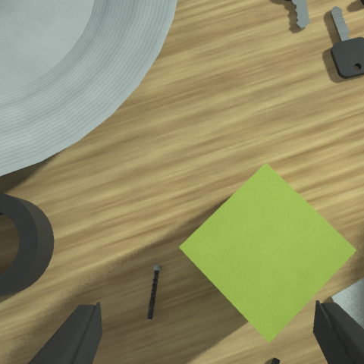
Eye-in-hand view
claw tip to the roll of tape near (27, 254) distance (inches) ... 4
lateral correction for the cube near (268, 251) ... right
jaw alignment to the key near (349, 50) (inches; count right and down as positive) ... 3, -4
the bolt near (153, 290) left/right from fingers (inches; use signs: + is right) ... -1
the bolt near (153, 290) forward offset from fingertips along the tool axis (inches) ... 2
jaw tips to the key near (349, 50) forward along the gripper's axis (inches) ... 4
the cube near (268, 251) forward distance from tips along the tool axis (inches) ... 1
